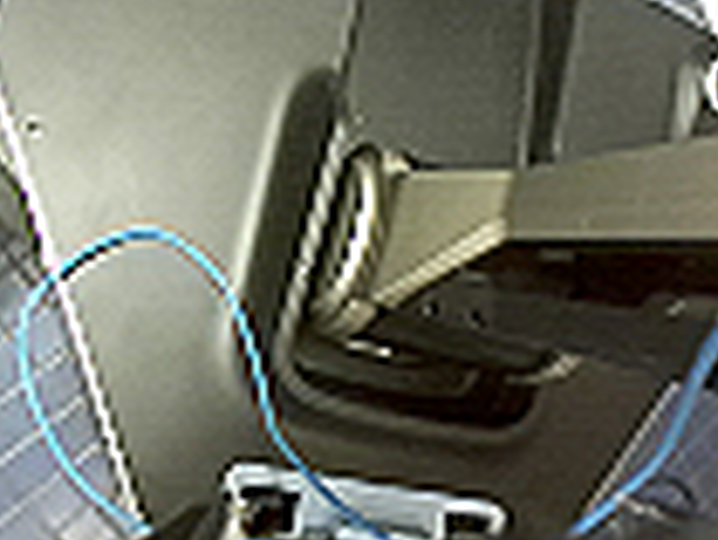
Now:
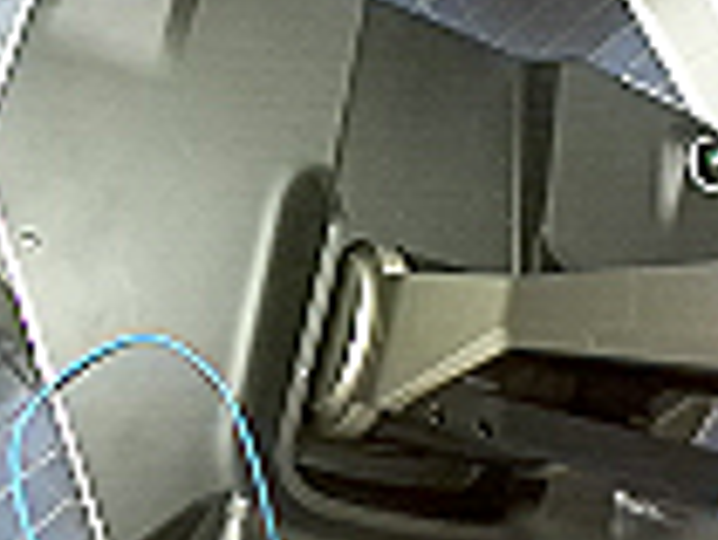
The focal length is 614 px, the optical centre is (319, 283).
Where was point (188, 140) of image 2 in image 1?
[194, 36]
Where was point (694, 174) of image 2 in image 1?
[712, 97]
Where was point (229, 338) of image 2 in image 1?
[230, 237]
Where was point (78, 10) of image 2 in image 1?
out of view
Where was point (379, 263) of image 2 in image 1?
[383, 168]
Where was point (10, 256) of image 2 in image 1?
[16, 150]
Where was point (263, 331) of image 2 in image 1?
[266, 232]
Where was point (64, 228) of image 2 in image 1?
[70, 122]
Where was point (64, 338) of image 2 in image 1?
[70, 228]
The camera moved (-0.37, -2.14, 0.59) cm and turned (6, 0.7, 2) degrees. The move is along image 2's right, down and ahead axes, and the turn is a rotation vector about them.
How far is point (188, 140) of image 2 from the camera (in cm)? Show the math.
In image 1: (194, 36)
Lens distortion: small
With the camera's turn undone = (194, 36) rotated by (-6, -0.7, -2) degrees = (184, 112)
Parallax in y = 112 − 140 = -28 px
Pixels from centre = 112 − 283 = -171 px
Depth = (focal length × move down − pixels from centre × move ahead) ÷ parallax = (614 × (-2.14) − (-171) × 0.59) ÷ (-28) = (-1313.96 − (-100.89)) ÷ (-28) = -1213.07 ÷ (-28) = 43.3 cm
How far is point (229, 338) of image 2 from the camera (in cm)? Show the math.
In image 1: (230, 237)
Lens distortion: small
With the camera's turn undone = (230, 237) rotated by (-6, -0.7, -2) degrees = (222, 305)
Parallax in y = 305 − 338 = -33 px
Pixels from centre = 305 − 283 = 22 px
Depth = (focal length × move down − pixels from centre × move ahead) ÷ parallax = (614 × (-2.14) − 22 × 0.59) ÷ (-33) = (-1313.96 − 12.98) ÷ (-33) = -1326.94 ÷ (-33) = 40.2 cm
